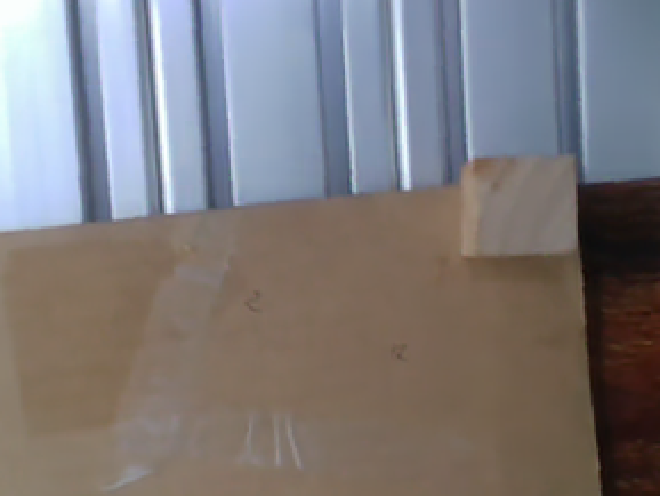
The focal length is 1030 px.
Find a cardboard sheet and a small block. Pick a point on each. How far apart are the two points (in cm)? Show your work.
Cardboard sheet: at (14, 421), depth ≈ 32.5 cm
Small block: at (517, 195), depth ≈ 30.7 cm
Difference across the image ≈ 17.0 cm
Depth difference = 32.5 - 30.7 = 1.8 cm
Straight-line distance = sqrt(difference across the image^2 + depth difference^2) = sqrt(17.0^2 + 1.8^2) = 17.1 cm
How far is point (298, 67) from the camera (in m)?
0.34
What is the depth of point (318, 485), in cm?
33.4
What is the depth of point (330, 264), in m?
0.33
